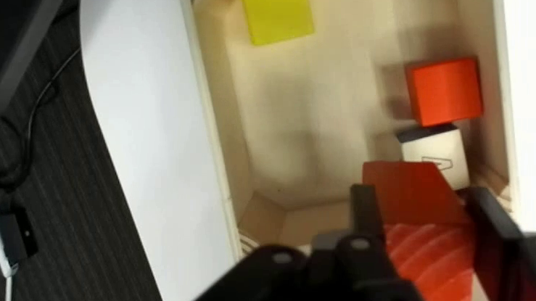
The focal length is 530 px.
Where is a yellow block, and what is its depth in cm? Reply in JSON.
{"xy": [276, 7], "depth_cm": 24.9}
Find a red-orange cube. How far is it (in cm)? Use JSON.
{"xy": [446, 93], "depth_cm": 25.6}
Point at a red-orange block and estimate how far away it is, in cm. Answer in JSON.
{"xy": [427, 245], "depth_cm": 15.3}
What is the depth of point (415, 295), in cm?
10.0
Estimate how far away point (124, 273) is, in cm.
117.8
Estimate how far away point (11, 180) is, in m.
1.131
